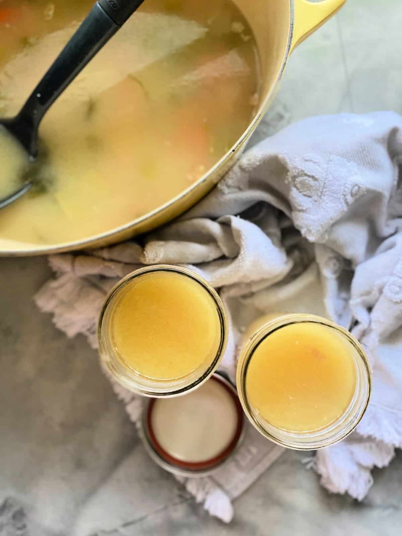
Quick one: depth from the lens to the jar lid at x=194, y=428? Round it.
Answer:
Its depth is about 56cm.
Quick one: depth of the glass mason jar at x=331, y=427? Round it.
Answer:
Its depth is about 49cm.
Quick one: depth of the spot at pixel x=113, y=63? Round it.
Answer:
Its depth is about 56cm.
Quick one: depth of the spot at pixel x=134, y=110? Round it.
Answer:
Its depth is about 55cm.
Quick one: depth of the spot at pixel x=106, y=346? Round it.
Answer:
Its depth is about 50cm.
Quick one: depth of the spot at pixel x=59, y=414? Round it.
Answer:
Its depth is about 56cm.
